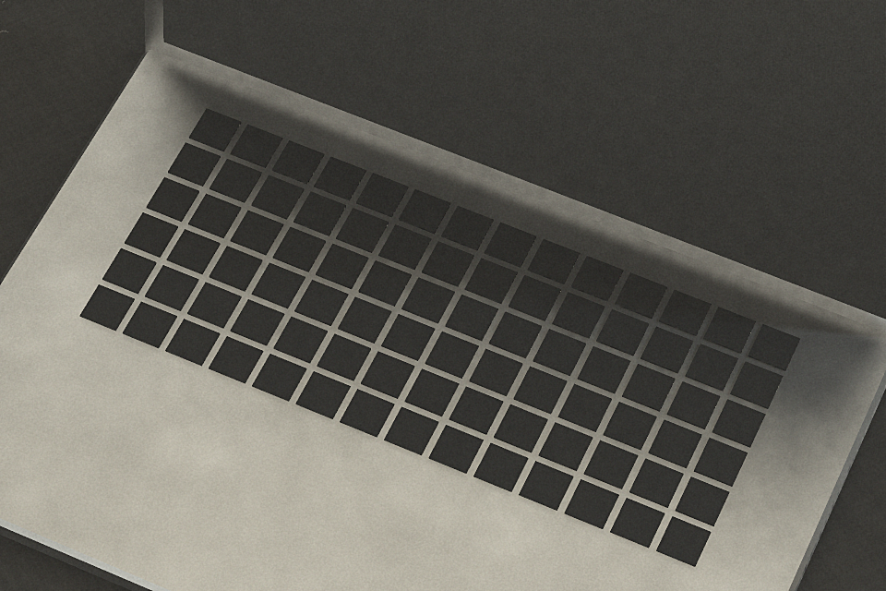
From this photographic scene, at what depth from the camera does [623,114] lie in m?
1.198

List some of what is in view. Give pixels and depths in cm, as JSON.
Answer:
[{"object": "laptop", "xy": [457, 298], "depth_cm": 123.2}]

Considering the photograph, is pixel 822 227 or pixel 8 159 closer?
pixel 822 227

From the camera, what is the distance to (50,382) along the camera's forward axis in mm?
1209

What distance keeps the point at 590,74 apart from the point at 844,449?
0.175 metres

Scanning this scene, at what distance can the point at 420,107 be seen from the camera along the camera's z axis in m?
1.247

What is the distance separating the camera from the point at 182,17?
49.98 inches

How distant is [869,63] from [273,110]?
10.84 inches

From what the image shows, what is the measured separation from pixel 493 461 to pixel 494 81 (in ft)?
0.492

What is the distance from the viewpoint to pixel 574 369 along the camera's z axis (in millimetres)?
1215

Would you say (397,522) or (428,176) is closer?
(397,522)

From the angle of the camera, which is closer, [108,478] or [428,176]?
[108,478]

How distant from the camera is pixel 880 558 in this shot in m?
1.187

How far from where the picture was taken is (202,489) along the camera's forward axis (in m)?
1.185

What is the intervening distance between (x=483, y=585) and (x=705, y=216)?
0.176 metres

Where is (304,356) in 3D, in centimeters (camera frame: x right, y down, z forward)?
(-5.5, 2.4, 121.6)

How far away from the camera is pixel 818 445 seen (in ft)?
3.934

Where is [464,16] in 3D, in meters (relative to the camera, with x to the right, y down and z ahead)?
(0.008, -0.108, 1.196)
